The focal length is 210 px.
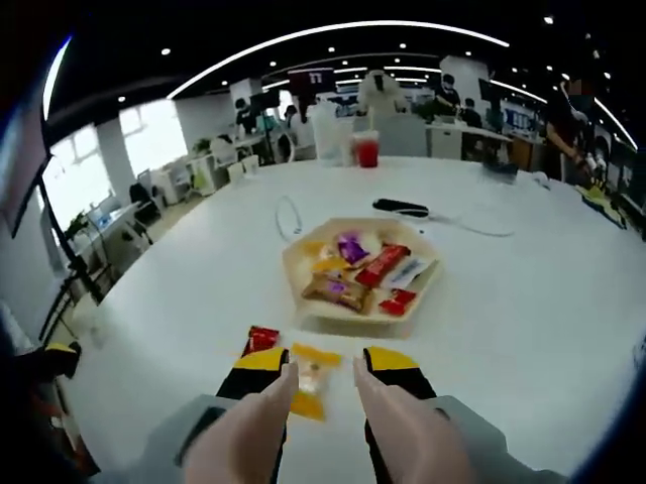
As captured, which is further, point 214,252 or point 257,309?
point 214,252

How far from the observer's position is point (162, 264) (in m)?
0.399

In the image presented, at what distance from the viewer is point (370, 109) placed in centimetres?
61.0

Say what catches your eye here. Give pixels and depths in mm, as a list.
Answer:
- yellow snack (309,381): 167 mm
- tray (303,293): 261 mm
- white table (150,303): 298 mm

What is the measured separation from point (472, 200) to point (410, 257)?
1.040 ft

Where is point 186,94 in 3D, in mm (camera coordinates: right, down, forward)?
(-3630, -4044, 3492)

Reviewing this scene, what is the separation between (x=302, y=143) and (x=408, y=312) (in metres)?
2.048

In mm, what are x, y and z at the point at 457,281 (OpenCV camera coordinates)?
(179, 43, 251)

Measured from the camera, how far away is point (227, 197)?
686 millimetres

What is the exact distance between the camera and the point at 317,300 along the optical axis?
25.9 cm

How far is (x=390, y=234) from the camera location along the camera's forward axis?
337 mm

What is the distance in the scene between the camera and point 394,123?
1121 mm

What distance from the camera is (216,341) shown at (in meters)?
0.231

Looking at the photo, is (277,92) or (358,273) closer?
(358,273)

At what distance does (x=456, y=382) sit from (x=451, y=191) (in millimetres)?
480

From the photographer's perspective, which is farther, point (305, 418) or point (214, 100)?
point (214, 100)

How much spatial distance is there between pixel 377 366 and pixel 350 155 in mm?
744

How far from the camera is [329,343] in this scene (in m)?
0.216
